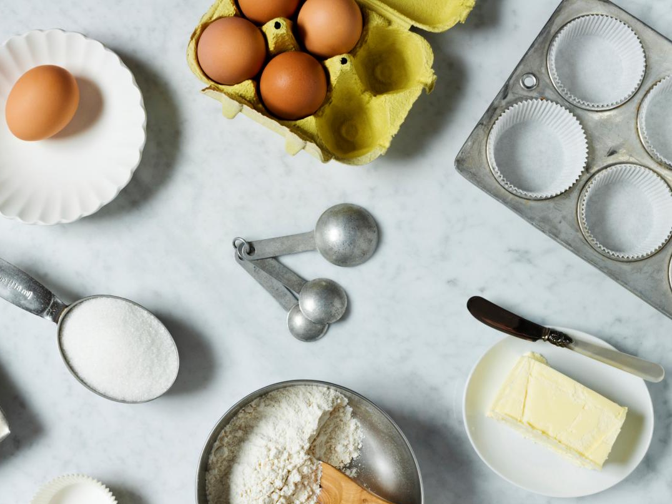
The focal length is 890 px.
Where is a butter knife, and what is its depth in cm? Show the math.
Location: (559, 339)
Endpoints: (466, 305), (663, 376)
Size in the image = √((663 − 466)² + (376 − 305)²) = 209 px
Physical size ≈ 15.5 cm
Distance from the camera = focal length × physical size / size in the image = 890 × 15.5 / 209 = 66.0 cm
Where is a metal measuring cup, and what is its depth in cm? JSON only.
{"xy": [33, 299], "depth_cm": 67.2}
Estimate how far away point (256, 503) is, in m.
0.63
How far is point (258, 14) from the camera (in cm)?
62.9
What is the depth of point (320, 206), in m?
0.69
